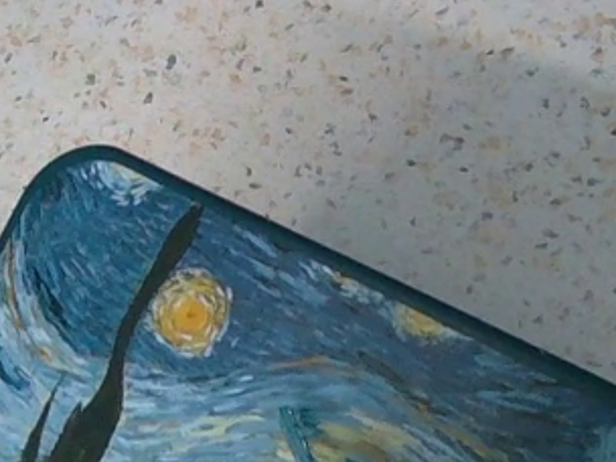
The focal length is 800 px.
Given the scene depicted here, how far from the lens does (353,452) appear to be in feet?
0.34

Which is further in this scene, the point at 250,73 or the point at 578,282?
the point at 250,73

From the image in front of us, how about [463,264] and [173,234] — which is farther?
[463,264]

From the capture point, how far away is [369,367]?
0.11 metres

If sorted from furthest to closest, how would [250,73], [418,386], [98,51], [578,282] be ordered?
[98,51] > [250,73] > [578,282] > [418,386]

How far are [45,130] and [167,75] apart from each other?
0.138 ft

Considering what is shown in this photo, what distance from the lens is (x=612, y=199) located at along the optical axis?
0.562 ft

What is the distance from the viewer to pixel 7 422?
125 mm

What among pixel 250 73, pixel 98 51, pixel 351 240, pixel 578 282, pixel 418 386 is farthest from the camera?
pixel 98 51

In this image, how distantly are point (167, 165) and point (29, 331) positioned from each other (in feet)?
0.32

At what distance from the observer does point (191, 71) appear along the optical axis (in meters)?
0.23

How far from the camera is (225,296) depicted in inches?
4.59

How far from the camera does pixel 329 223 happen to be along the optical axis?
19.6 centimetres

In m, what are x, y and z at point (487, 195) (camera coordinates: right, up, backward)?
(0.042, 0.008, -0.182)

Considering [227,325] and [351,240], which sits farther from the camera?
[351,240]

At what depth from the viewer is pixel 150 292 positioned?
0.397ft

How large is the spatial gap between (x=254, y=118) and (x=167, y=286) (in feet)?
0.33

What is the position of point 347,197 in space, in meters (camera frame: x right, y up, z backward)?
(0.010, 0.008, -0.196)

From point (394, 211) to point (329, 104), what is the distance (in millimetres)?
35

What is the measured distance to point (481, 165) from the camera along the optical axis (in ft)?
0.61

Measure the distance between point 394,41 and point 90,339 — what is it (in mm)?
116

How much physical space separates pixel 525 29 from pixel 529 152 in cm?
3.2

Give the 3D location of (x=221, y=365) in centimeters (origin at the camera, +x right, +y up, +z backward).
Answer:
(-1.2, -1.9, -11.4)
